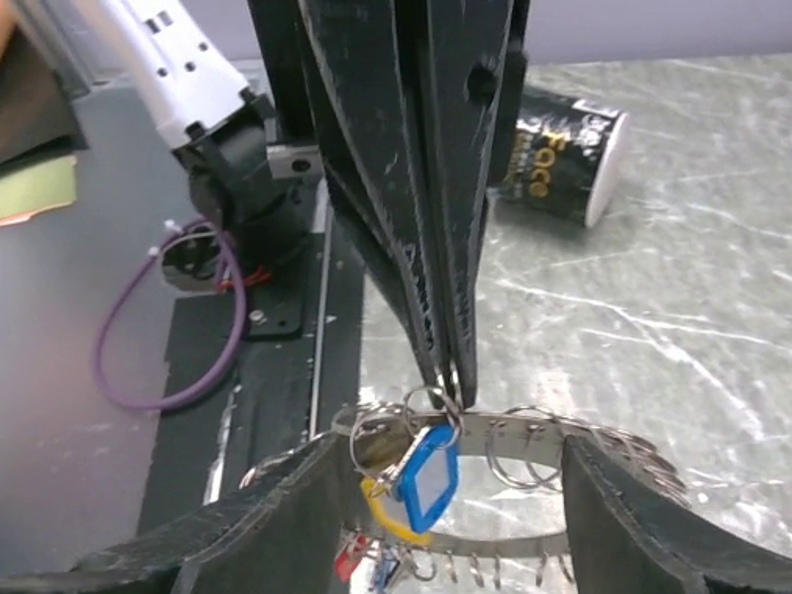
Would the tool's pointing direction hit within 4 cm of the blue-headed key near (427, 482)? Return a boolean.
True
